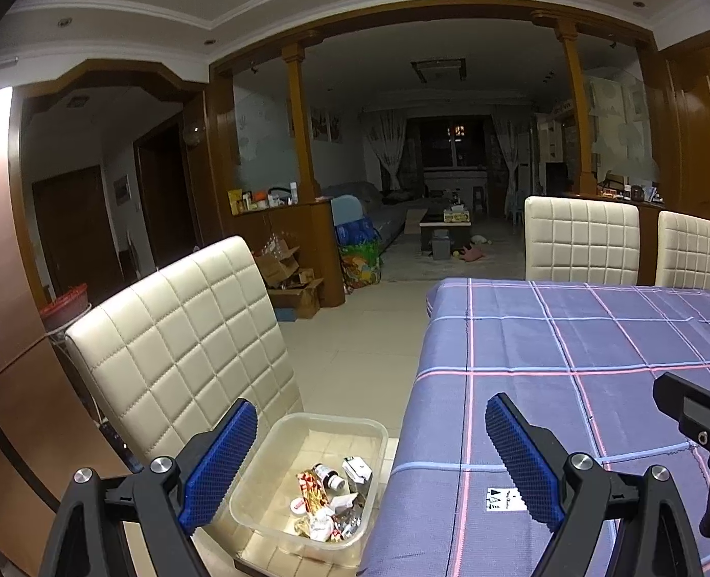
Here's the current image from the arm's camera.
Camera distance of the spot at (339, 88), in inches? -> 157 inches
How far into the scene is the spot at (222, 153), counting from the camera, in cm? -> 237 centimetres
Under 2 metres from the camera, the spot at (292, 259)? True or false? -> false
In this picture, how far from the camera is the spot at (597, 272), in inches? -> 28 inches
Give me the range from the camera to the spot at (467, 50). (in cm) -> 268 centimetres
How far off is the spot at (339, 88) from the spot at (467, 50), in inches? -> 79 inches
